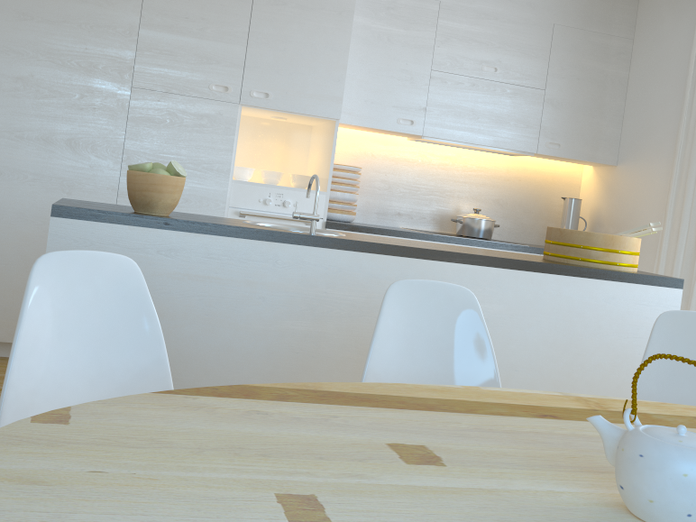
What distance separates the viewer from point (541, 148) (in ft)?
17.2

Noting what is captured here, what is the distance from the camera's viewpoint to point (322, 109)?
4574mm

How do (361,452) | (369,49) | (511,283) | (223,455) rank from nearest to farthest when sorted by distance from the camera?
(223,455), (361,452), (511,283), (369,49)

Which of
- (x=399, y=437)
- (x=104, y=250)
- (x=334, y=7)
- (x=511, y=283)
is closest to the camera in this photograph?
(x=399, y=437)

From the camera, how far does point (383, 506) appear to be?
98 centimetres

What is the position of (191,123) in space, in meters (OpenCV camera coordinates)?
(-0.87, -0.76, 4.37)

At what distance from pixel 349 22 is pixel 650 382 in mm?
2961

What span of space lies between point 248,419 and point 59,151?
11.0ft

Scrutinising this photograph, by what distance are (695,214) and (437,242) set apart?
144 cm

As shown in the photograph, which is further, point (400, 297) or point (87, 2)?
point (87, 2)

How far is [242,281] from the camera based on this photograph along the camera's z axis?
272 centimetres

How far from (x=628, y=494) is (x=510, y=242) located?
4.59 m

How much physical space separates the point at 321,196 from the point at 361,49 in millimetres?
959

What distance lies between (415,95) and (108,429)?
410 cm

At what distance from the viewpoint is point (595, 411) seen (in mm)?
1670

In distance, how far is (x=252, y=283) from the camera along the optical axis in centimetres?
274

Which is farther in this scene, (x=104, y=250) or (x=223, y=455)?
(x=104, y=250)

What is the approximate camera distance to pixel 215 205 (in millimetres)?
4453

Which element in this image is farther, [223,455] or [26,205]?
[26,205]

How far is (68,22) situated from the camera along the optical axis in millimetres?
4116

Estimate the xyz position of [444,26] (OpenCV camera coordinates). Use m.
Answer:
(0.61, -1.47, 4.95)

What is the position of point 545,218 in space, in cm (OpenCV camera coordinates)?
(140, -30, 573)

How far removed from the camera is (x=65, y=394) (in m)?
1.68
